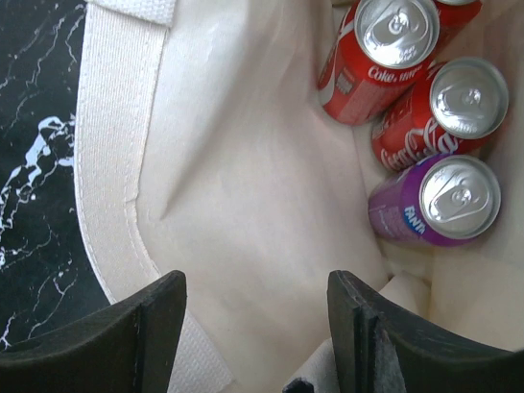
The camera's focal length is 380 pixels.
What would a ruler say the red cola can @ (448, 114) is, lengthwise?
0.105 m

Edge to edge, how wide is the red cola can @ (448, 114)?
0.059 m

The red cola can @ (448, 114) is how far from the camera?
0.247 m

